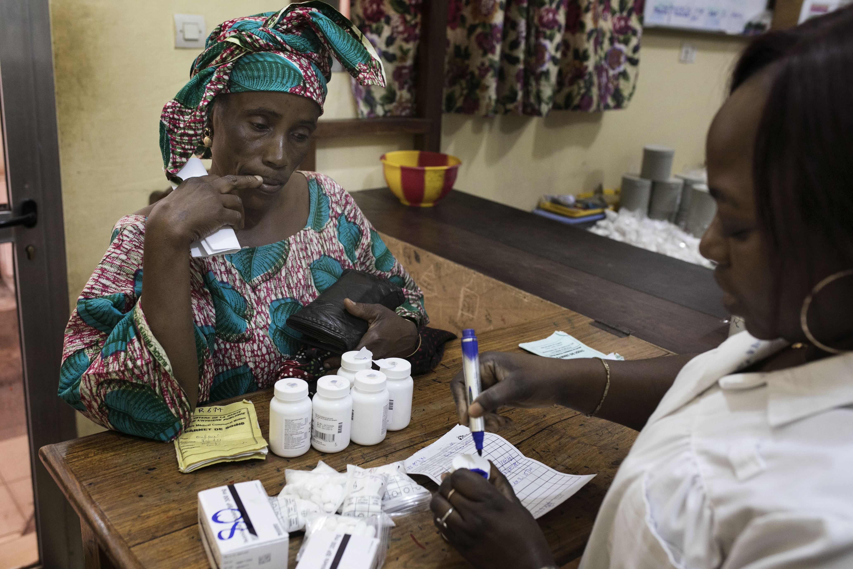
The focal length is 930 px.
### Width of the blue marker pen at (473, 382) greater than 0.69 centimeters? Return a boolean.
true

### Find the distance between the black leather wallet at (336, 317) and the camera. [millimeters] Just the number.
1447

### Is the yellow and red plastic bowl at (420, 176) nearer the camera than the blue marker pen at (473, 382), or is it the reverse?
blue marker pen

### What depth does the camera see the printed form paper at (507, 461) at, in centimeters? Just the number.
126.2

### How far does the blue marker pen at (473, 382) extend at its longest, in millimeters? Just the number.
159

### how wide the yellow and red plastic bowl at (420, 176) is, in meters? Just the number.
0.202

